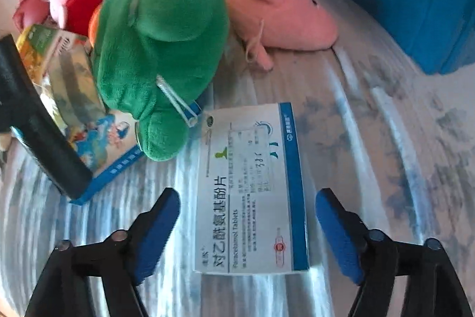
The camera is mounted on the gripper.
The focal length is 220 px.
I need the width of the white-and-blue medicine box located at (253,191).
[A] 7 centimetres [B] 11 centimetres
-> A
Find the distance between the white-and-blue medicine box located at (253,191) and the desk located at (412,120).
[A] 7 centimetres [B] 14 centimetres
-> B
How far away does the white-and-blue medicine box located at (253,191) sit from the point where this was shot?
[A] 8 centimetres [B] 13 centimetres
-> B
